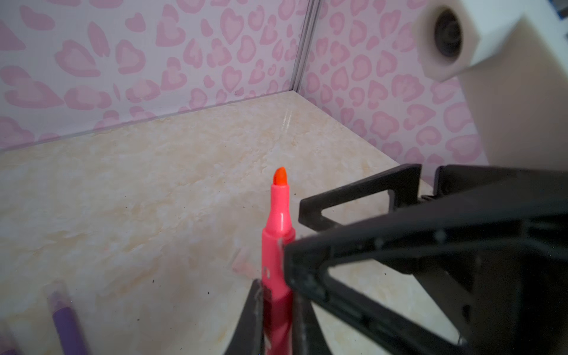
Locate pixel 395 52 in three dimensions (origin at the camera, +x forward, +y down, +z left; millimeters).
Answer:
(558, -329, -335)

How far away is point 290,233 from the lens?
8.0 cm

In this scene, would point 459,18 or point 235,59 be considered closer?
point 459,18

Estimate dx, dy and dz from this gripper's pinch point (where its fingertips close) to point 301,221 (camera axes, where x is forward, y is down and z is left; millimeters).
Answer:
(45, -22, -18)

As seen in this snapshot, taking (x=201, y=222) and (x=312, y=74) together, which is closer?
(x=201, y=222)

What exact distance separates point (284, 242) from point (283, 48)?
0.764 m

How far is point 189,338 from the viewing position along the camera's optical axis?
0.802 feet

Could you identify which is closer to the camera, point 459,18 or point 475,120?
point 459,18

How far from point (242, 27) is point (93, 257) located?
59.6cm

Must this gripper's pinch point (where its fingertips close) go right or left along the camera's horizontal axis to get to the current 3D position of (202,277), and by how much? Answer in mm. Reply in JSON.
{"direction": "left", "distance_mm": 107}

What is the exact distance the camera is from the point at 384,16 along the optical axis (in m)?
0.546

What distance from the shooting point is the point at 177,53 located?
0.494 m

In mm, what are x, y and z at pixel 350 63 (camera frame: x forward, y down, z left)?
(657, -351, -245)

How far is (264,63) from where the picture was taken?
0.681 metres

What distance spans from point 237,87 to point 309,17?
0.330 m

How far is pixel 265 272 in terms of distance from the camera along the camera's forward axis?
0.265ft

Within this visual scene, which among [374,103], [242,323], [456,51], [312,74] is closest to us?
[242,323]

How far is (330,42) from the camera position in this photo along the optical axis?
2.233ft

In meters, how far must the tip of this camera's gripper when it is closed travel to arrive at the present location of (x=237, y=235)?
0.264

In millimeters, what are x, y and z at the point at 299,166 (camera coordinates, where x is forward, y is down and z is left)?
(497, -25, -58)

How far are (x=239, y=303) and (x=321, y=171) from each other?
0.329m

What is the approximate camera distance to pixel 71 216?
1.024ft

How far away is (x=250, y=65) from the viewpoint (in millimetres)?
650

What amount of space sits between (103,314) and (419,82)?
2.571 ft

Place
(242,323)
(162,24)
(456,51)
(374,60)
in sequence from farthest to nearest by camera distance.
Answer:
(374,60)
(162,24)
(456,51)
(242,323)

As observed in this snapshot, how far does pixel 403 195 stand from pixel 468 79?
0.212ft

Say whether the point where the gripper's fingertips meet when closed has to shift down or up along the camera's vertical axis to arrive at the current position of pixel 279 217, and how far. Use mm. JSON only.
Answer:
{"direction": "up", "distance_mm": 36}
